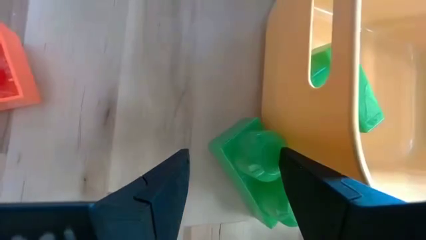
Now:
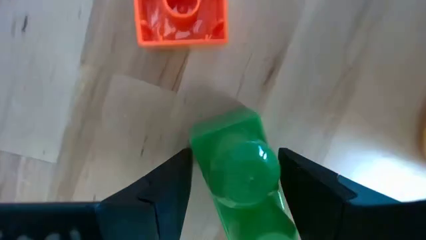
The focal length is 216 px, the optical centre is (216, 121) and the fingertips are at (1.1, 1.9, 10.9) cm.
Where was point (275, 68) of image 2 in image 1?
[111, 107]
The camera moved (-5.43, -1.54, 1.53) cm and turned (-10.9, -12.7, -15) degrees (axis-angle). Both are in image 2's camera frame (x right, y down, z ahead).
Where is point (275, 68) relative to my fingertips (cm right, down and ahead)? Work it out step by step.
In image 1: (111, 107)
Lens distortion: small
With the camera's turn undone = (111, 107) rotated by (10.9, 12.7, 15) degrees = (174, 48)
Parallax in x = 174 − 275 = -101 px
Pixels from centre = 174 − 216 = -42 px
Depth = (focal length × move right − pixels from centre × move ahead) ÷ parallax = (216 × (-5.43) − (-42) × 1.53) ÷ (-101) = (-1172.88 − (-64.26)) ÷ (-101) = -1108.62 ÷ (-101) = 11.0 cm
Right of the camera = (x − centre x) × depth ÷ focal length = (275 − 216) × 11.0 ÷ 216 = 3.0 cm
Down from the camera = (y − centre y) × depth ÷ focal length = (68 − 121) × 11.0 ÷ 216 = -2.7 cm
Offset = (right, down, depth) − fingertips = (3.0, -2.7, 11.0) − (1.1, 1.9, 10.9) = (1.9, -4.6, 0.1) cm
If I closed now, would that point be between the fingertips? no
